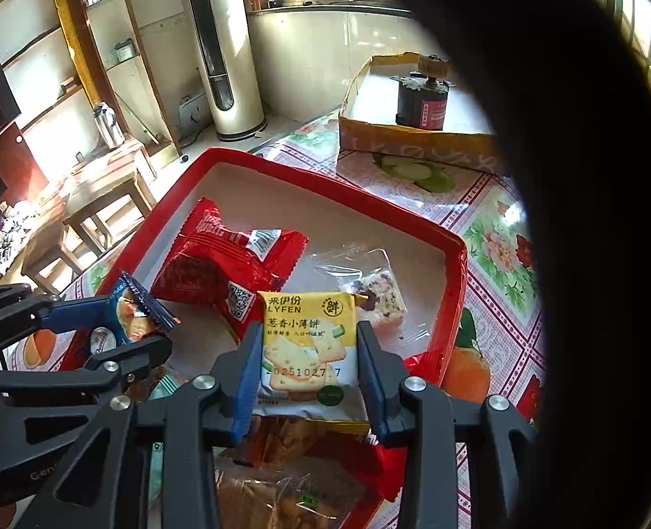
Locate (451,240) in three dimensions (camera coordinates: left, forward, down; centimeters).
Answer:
(-8.1, 17.0, -1.5)

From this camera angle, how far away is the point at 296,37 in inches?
50.61

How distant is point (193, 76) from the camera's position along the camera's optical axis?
1520 millimetres

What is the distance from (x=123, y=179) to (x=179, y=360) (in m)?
1.02

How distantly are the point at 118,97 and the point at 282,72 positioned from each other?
1.09 meters

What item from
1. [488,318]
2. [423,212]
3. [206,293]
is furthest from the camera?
[423,212]

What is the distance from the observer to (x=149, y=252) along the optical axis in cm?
17.6

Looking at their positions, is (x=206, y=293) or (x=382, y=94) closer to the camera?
(x=206, y=293)

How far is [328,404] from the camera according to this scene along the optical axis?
0.10 metres

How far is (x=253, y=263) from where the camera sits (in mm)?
145

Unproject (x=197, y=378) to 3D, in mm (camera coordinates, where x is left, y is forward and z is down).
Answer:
(38, 75, 35)

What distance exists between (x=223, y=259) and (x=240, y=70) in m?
1.80

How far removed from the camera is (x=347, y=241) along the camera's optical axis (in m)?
0.18

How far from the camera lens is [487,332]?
0.18 metres

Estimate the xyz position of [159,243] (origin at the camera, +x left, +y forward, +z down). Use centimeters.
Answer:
(11.8, 18.0, -1.4)

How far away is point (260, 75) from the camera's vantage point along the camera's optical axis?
1644 millimetres

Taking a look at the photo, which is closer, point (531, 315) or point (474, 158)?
point (531, 315)

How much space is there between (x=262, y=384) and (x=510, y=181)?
0.29 meters

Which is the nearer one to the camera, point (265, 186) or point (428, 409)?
point (428, 409)

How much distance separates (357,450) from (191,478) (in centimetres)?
9.3

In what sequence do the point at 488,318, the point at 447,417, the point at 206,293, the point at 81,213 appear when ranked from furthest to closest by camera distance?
the point at 81,213
the point at 488,318
the point at 206,293
the point at 447,417

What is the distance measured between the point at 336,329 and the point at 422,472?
0.07m

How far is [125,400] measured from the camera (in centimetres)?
6.1
